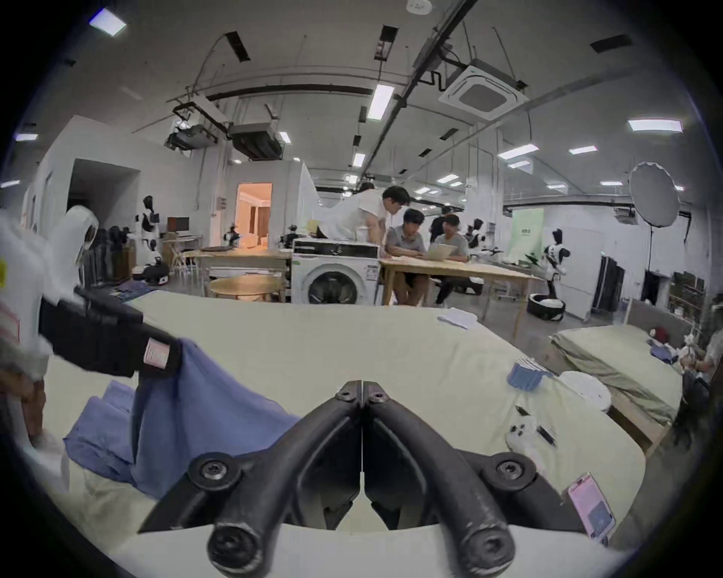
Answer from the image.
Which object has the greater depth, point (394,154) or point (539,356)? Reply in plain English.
Comparing point (539,356) and point (394,154), the more distant object is point (394,154).
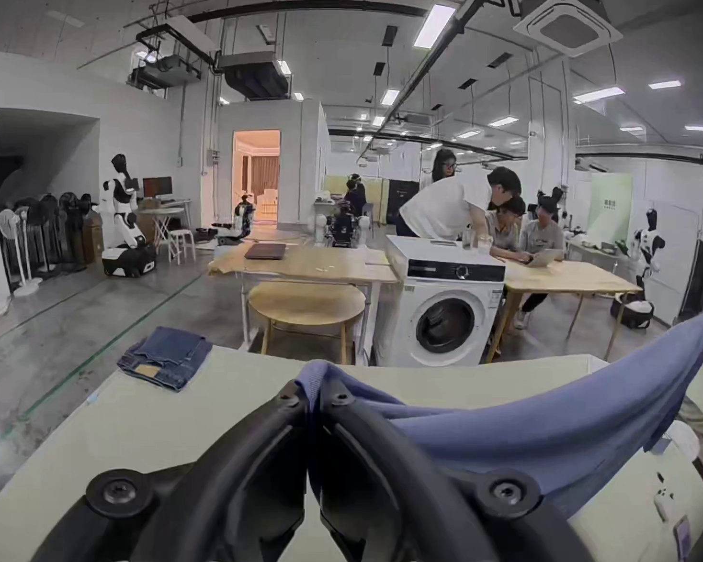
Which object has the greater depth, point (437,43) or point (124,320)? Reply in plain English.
Comparing point (124,320) and point (437,43), the more distant object is point (437,43).
